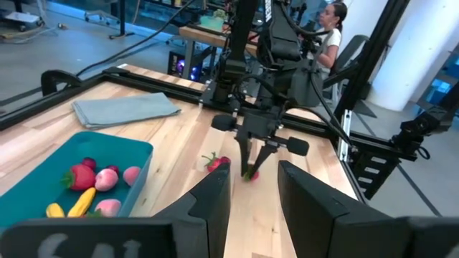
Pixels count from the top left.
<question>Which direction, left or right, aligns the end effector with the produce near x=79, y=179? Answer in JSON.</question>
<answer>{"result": "left"}</answer>
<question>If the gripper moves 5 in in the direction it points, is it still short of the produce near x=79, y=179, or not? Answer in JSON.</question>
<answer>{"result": true}</answer>
